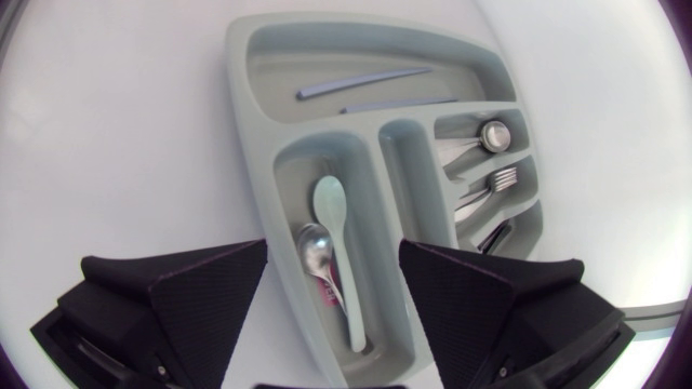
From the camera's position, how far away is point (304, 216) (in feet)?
0.524

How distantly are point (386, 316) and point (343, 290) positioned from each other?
38 mm

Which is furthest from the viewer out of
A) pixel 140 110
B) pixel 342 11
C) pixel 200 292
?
pixel 342 11

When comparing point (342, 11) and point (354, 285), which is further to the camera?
point (342, 11)

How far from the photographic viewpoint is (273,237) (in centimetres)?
12.2

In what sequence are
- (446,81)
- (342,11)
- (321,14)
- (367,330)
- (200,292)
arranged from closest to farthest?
(200,292) < (321,14) < (367,330) < (342,11) < (446,81)

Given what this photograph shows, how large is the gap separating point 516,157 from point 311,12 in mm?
273

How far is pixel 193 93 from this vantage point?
13.6 cm

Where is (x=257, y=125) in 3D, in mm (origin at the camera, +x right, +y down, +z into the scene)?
(-41, -30, 123)

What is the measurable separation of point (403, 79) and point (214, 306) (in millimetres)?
241

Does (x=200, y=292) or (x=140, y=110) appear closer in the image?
(x=200, y=292)

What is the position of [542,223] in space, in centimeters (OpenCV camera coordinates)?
(30.0, 6.0, 26.1)

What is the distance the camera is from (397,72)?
22.0 centimetres

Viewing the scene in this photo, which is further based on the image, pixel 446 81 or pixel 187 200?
pixel 446 81

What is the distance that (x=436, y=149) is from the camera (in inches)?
6.45

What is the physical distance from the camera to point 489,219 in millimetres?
237

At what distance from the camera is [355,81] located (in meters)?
0.192

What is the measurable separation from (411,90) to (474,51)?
0.123m

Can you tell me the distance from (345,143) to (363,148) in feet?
0.039

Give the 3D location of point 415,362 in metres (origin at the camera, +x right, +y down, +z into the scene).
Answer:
(0.061, 0.139, 0.145)

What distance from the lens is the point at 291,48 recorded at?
163 millimetres

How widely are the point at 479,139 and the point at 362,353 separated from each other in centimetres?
26.5

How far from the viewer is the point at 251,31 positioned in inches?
4.94
